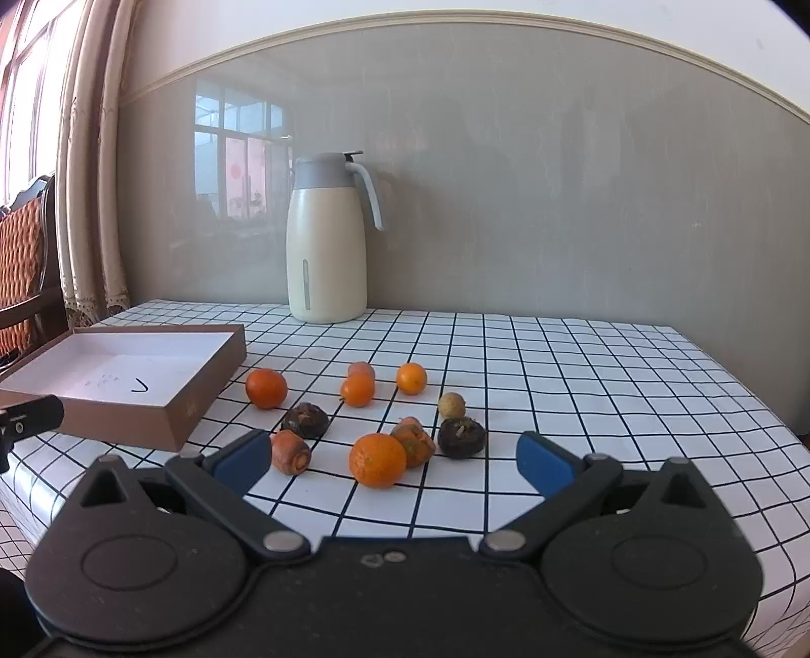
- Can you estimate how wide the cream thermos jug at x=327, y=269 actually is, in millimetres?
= 129
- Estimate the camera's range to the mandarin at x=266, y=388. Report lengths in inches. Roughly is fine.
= 14
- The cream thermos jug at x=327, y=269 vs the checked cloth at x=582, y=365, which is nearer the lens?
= checked cloth
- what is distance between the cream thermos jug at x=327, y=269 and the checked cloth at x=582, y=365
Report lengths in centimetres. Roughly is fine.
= 40
